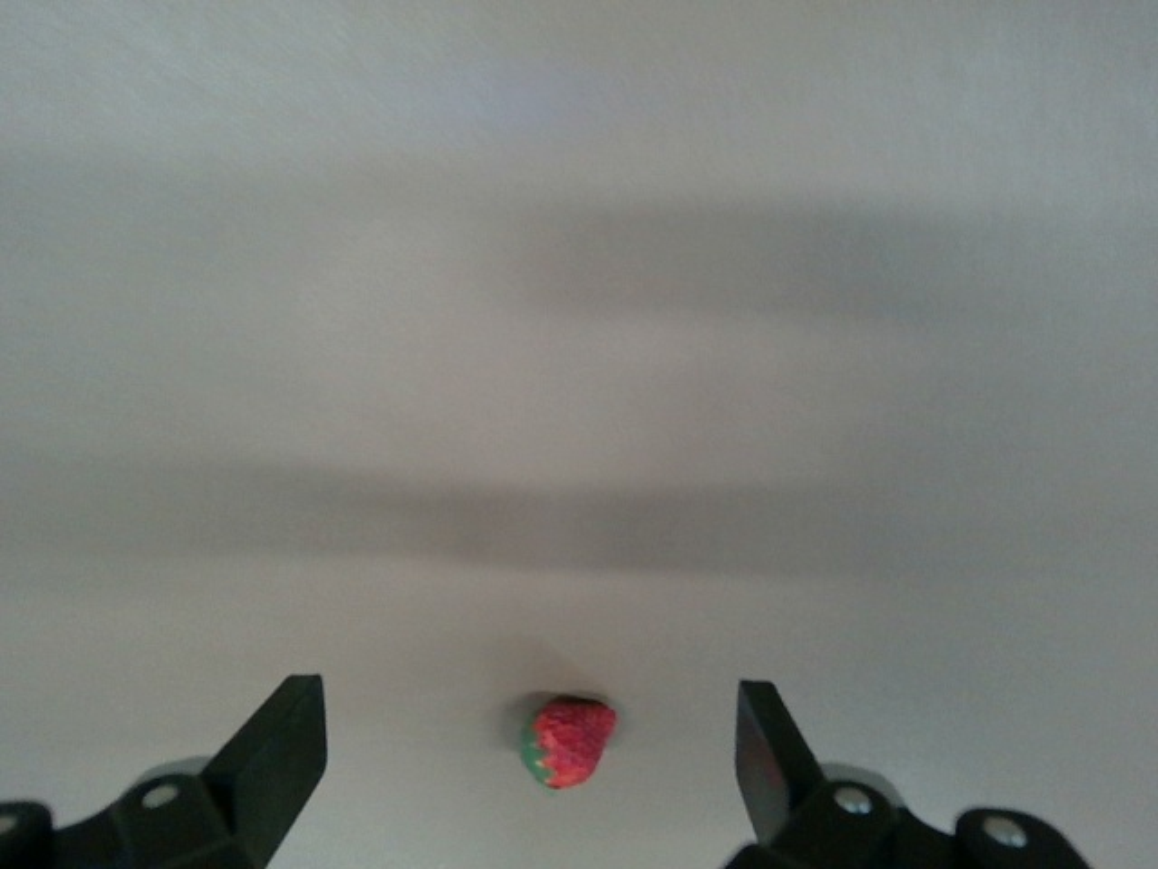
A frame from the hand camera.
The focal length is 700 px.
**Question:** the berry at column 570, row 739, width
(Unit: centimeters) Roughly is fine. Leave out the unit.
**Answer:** 3

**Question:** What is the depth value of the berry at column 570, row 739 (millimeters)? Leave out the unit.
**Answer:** 266

